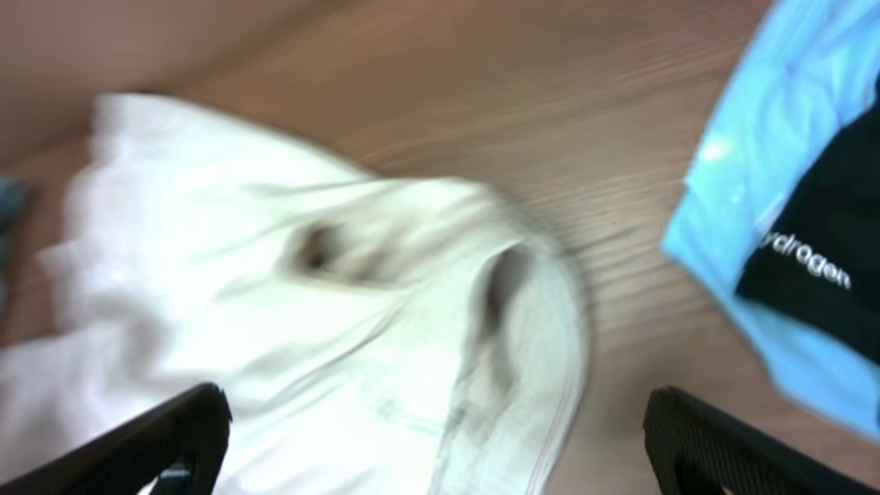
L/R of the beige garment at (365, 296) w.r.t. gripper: left
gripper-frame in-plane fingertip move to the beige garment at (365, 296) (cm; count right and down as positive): [-5.6, 10.6]
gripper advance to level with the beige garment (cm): 22.3
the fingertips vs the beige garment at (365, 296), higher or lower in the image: lower
